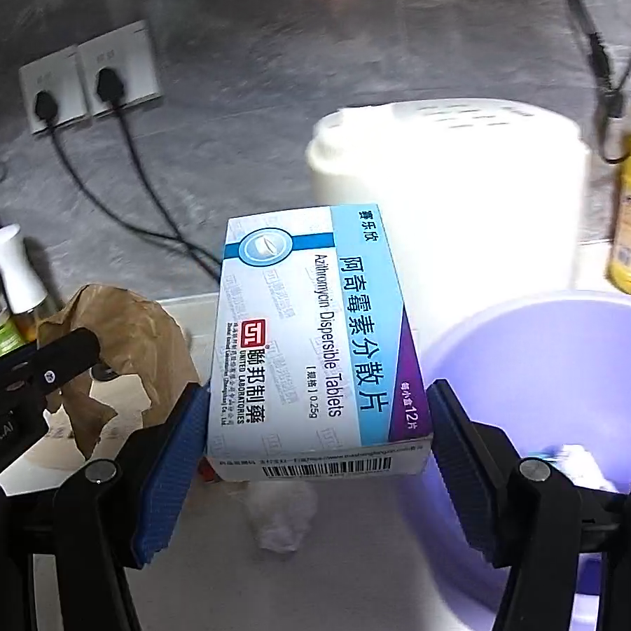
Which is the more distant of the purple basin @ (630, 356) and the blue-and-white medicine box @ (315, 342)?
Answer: purple basin
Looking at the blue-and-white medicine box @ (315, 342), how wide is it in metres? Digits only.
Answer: 0.062
